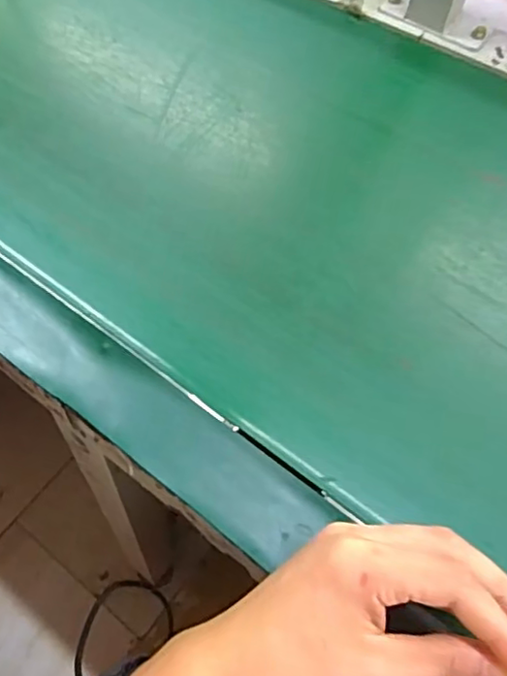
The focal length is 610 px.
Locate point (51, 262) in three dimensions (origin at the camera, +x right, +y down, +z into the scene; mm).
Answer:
(-144, -54, 418)

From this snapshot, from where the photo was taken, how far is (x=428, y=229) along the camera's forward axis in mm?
454

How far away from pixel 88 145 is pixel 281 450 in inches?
11.05

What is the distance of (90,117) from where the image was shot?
1.570ft

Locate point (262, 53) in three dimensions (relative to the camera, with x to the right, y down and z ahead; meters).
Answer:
(0.006, -0.253, 0.545)

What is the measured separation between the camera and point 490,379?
393 millimetres

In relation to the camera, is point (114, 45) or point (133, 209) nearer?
point (133, 209)

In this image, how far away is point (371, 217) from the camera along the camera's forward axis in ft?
1.500

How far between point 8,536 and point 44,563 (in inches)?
3.19

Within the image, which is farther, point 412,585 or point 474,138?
point 474,138

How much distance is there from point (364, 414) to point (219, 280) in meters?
0.129

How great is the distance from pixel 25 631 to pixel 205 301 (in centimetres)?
82.6

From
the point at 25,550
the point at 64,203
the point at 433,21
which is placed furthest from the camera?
the point at 25,550

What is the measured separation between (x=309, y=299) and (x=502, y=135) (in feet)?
0.764

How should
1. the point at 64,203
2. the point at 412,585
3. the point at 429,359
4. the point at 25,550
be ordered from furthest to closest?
the point at 25,550 → the point at 64,203 → the point at 429,359 → the point at 412,585

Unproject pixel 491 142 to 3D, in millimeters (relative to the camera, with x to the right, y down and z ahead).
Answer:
(185, -156, 514)

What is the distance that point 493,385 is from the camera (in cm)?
39.2

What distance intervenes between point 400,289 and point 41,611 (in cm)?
86.5

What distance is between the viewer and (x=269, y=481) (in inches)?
14.03

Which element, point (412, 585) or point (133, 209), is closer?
point (412, 585)

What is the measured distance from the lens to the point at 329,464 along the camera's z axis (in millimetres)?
366

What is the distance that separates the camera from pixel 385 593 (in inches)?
10.56

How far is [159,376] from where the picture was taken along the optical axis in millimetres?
378
